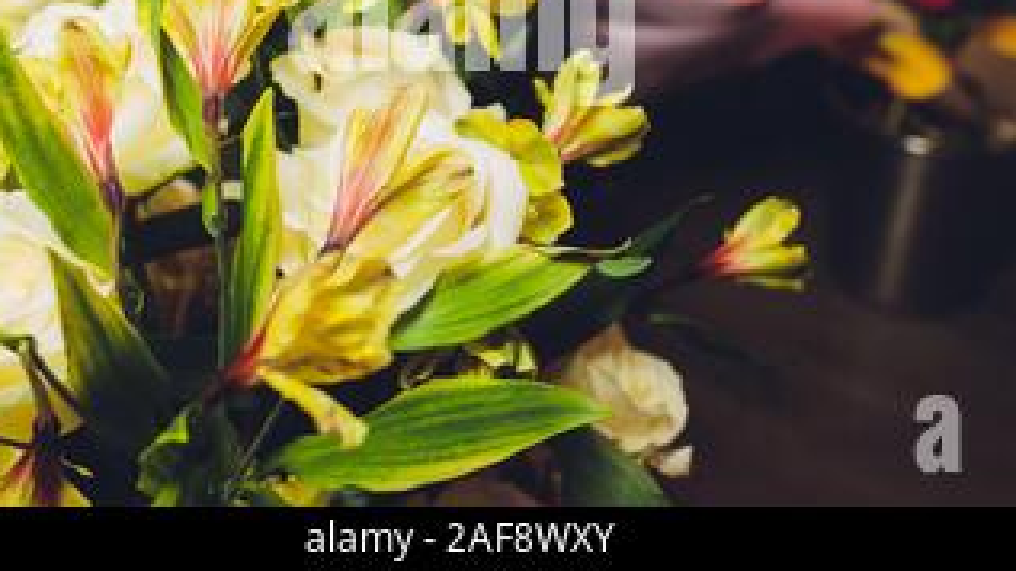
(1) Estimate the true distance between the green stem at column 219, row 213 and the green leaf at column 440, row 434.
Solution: approximately 8.0 centimetres
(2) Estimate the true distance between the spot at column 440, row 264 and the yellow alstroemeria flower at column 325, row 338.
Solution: approximately 5.6 centimetres
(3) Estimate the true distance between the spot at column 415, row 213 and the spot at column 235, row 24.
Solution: approximately 6.8 centimetres
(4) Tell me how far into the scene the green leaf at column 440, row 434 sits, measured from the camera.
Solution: approximately 51.8 centimetres
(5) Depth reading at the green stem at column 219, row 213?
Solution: approximately 51.7 centimetres
